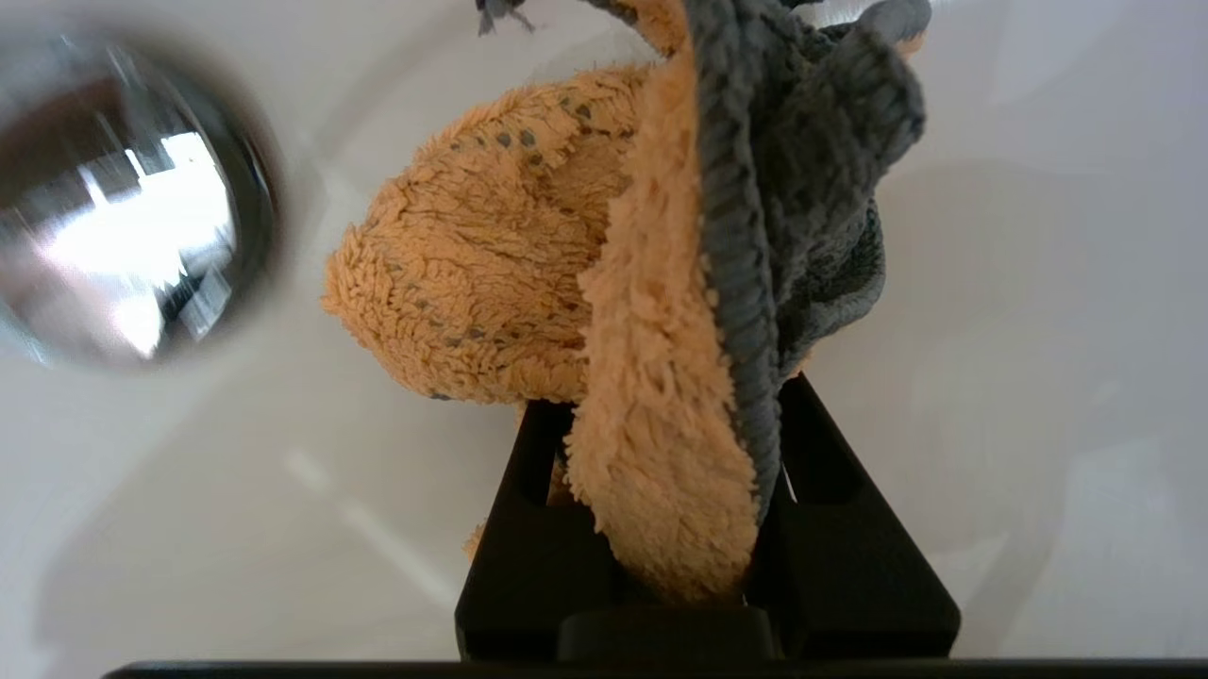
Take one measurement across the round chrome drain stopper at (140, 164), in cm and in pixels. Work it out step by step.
Real size ≈ 7.4 cm
Endpoints: (140, 41), (140, 365)
Size in pixels = 365 − 41 = 324 px
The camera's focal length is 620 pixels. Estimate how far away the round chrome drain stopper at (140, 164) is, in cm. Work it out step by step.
Depth = focal length × real size ÷ size in pixels = 620 × 7.4 ÷ 324 = 14.2 cm
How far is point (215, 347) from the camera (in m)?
0.148
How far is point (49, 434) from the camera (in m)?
0.154
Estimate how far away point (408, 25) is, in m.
0.130
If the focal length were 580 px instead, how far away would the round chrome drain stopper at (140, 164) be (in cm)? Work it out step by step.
Depth = focal length × real size ÷ size in pixels = 580 × 7.4 ÷ 324 = 13.2 cm
